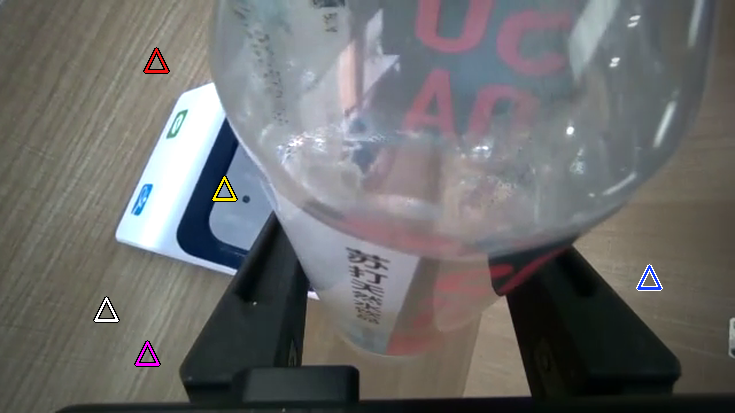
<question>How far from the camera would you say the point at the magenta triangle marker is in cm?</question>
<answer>approx. 24 centimetres</answer>
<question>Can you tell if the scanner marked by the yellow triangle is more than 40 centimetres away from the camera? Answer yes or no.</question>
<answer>no</answer>
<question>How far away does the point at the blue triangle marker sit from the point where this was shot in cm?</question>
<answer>approx. 36 centimetres</answer>
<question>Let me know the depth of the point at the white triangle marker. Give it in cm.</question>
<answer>approx. 23 centimetres</answer>
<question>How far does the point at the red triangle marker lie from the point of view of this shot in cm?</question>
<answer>approx. 24 centimetres</answer>
